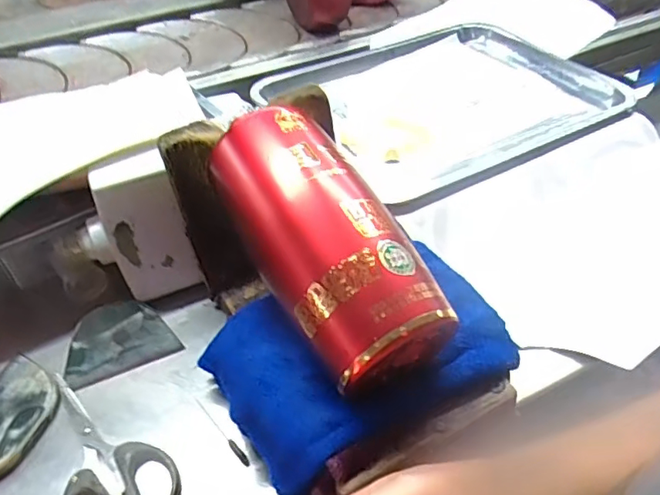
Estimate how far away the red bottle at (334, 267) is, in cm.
32.7
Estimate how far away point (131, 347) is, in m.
0.406
